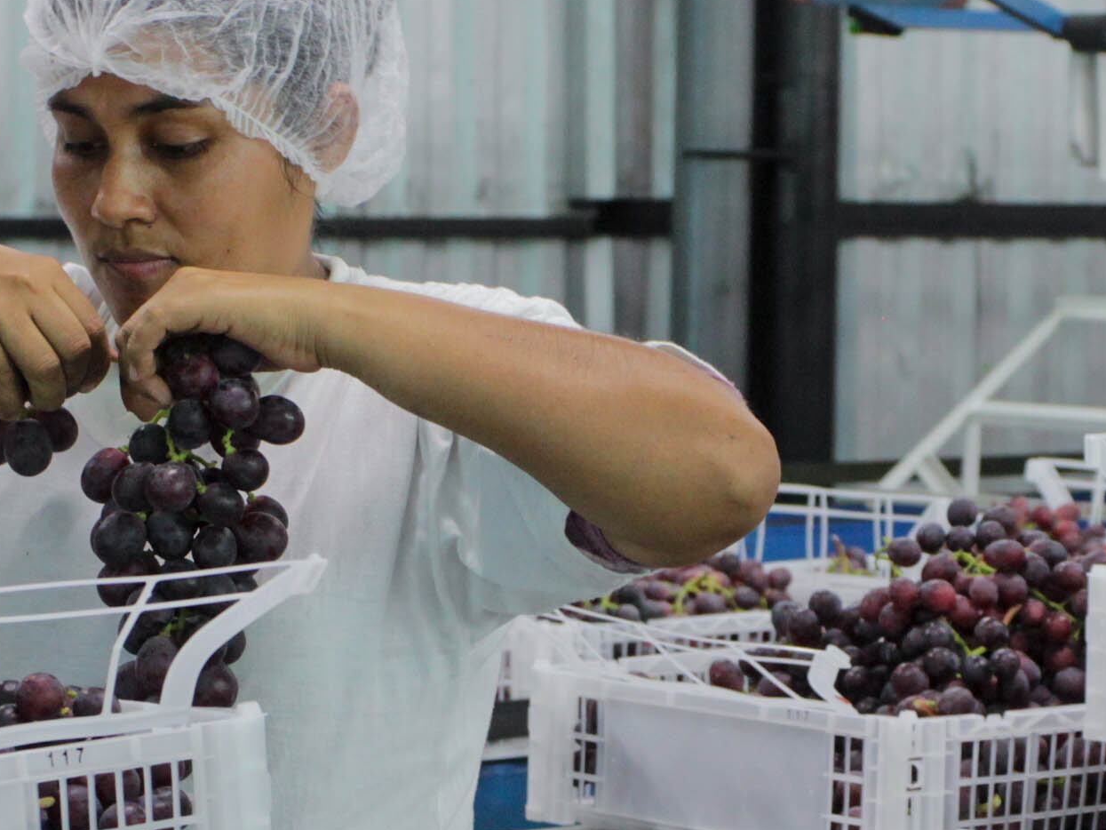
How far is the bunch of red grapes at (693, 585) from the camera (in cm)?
360.5
